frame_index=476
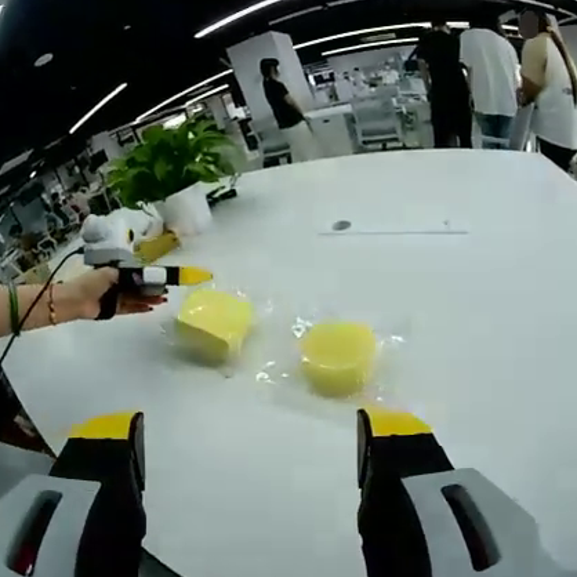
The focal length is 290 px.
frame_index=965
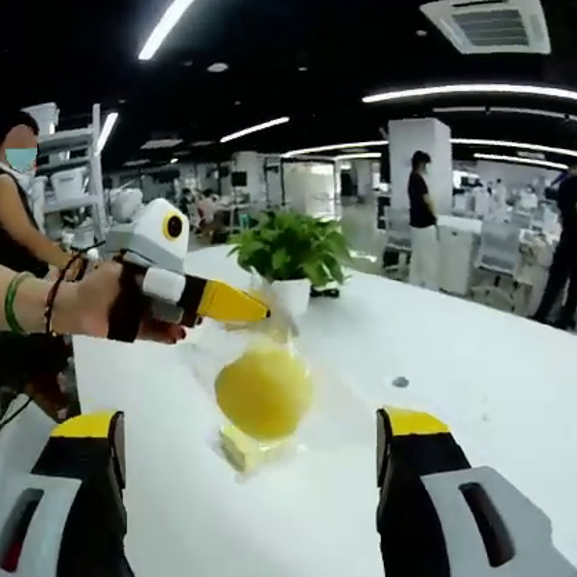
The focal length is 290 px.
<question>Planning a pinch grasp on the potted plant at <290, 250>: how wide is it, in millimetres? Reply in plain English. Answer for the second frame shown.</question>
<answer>Looks like 287 mm.</answer>
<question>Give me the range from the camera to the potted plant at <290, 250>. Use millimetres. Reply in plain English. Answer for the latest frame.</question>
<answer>819 mm from the camera.</answer>
